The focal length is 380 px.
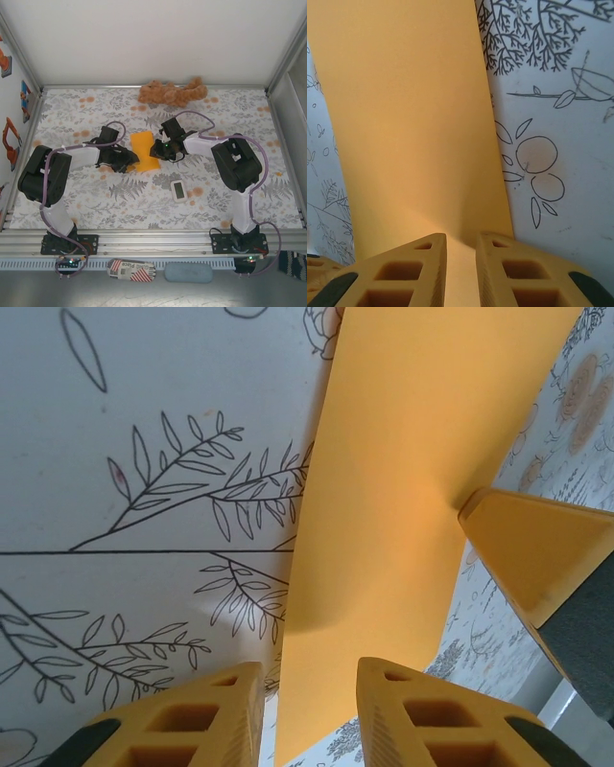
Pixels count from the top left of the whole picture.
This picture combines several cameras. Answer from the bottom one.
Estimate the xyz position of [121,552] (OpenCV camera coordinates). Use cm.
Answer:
(-3.0, 0.2, 6.2)

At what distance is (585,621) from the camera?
0.335 feet

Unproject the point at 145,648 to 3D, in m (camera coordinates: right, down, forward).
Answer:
(-0.031, 0.022, 0.075)

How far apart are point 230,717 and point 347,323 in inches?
2.91

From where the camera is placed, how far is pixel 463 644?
23.5 cm

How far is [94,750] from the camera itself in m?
0.056

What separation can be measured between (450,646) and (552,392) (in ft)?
0.463

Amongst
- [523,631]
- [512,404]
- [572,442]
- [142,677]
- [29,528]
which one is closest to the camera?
[29,528]

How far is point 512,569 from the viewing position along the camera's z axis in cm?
11.2

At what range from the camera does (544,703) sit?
0.652m

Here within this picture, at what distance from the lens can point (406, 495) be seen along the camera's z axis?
108 mm

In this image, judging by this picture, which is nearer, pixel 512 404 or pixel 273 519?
pixel 273 519

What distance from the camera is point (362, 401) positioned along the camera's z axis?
0.081 metres

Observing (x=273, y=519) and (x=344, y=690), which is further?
(x=344, y=690)

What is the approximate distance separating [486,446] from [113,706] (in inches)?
5.08

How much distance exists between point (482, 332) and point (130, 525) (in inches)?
3.81

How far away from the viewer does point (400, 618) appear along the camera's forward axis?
5.68 inches
